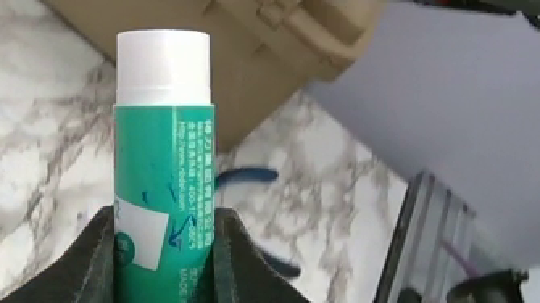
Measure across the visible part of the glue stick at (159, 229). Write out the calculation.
Actual span: about 1.8 cm
Endpoints: (115, 229), (213, 229)
Span in the image = 213 - 115 = 98 px
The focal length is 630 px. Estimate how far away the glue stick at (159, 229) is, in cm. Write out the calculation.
Distance from the camera = focal length * actual span / span in the image = 630 * 1.8 / 98 = 11.6 cm
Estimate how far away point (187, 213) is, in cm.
11.5
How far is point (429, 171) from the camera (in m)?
0.830
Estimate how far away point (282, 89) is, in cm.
54.9
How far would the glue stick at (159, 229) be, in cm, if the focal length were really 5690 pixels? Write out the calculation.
Distance from the camera = focal length * actual span / span in the image = 5690 * 1.8 / 98 = 104.5 cm
